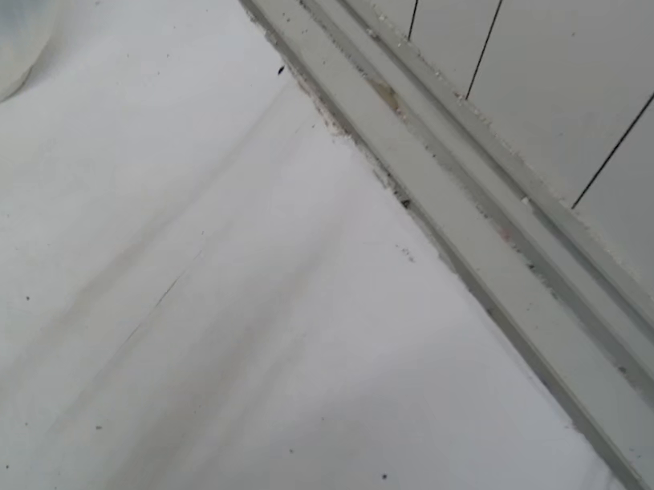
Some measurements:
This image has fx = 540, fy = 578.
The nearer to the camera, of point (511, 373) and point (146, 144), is point (511, 373).
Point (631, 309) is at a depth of 8.8 inches.
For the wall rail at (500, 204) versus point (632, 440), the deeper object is the wall rail at (500, 204).
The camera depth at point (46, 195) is 8.9 inches.
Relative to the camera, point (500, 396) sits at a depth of 7.7 inches.
